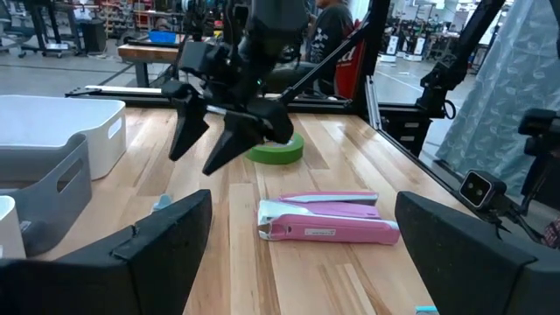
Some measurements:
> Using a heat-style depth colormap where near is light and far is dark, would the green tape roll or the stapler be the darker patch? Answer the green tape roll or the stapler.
the green tape roll
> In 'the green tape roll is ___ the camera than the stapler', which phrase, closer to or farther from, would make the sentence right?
farther from
